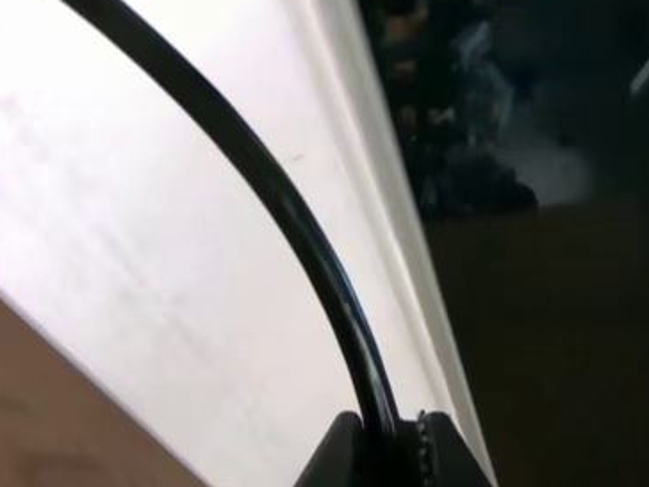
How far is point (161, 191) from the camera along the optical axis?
1.453ft

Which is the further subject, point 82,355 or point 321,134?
point 82,355

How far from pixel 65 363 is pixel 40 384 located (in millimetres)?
35

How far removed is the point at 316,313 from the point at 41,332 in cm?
27.6

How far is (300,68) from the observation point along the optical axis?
0.360m

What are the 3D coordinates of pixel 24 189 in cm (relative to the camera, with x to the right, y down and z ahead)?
(-22.2, -4.0, 46.0)

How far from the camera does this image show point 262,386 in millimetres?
619

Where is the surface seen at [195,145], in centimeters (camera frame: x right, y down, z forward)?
(-8.7, -6.7, 40.9)

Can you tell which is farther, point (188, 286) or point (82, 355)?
point (82, 355)

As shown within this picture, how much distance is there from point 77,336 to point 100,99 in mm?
288

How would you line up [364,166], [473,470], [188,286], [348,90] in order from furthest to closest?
1. [188,286]
2. [364,166]
3. [348,90]
4. [473,470]

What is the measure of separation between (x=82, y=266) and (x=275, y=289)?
0.163m

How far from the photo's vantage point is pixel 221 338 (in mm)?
566

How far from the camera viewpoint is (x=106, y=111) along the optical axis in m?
0.399

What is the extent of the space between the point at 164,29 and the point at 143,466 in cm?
53.8

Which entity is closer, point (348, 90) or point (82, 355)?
point (348, 90)

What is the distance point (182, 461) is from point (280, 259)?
0.426 m

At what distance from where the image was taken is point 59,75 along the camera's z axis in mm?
386

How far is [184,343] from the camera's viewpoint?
0.580 metres

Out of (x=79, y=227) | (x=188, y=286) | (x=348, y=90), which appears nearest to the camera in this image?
(x=348, y=90)

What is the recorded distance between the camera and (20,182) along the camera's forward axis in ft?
1.497

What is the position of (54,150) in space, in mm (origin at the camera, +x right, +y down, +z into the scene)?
(-187, -65, 429)

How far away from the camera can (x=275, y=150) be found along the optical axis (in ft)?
1.322
